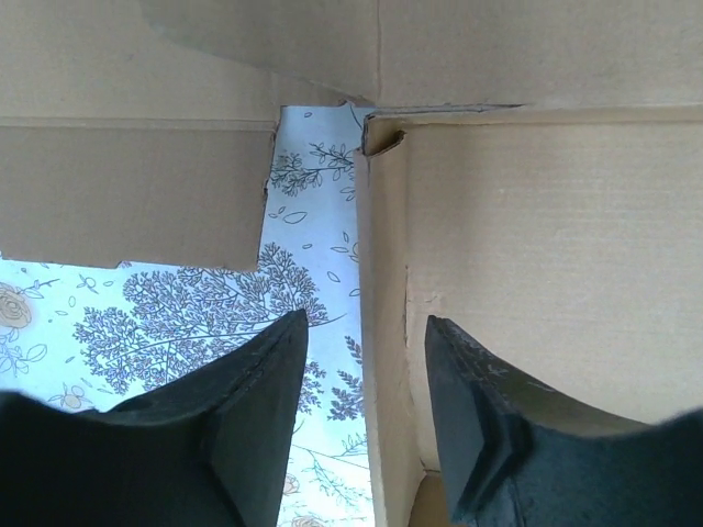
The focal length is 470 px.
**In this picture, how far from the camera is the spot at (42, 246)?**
20.2 cm.

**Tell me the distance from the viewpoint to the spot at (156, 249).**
Somewhere near 19.0 cm.

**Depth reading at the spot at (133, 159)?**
Approximately 20.2 cm.

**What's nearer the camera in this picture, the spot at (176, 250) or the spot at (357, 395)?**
That would be the spot at (176, 250).

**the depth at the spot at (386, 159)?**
Looks like 16.0 cm.

